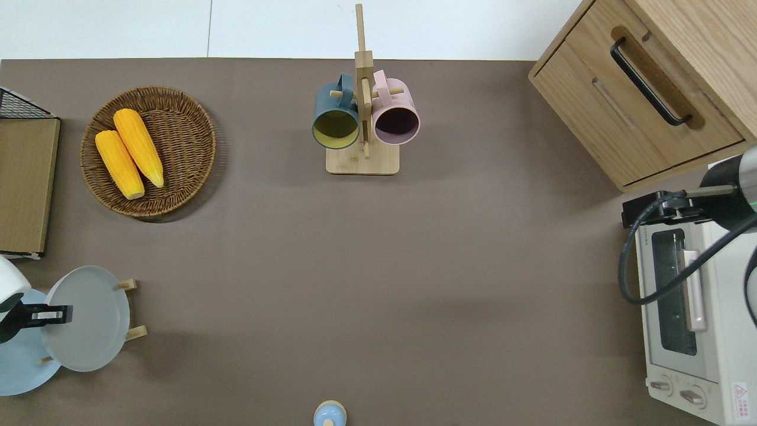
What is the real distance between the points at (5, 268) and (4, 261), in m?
0.012
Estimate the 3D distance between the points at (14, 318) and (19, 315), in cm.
1.0
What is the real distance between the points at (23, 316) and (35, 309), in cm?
2.2
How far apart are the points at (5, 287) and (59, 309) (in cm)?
12.0
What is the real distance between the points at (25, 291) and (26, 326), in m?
0.119
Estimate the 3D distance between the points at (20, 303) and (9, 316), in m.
0.028
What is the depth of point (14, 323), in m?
0.555
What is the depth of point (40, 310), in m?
0.596
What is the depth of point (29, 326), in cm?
60.3
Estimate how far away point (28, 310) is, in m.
0.579
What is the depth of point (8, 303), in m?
0.512
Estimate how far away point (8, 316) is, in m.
0.544
